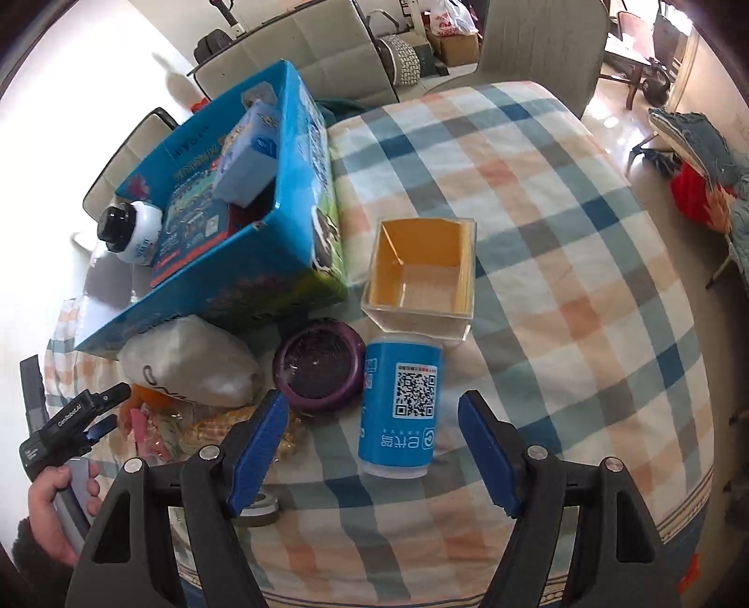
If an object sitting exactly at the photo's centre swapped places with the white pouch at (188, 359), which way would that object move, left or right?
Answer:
left
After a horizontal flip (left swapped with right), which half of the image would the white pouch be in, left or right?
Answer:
right
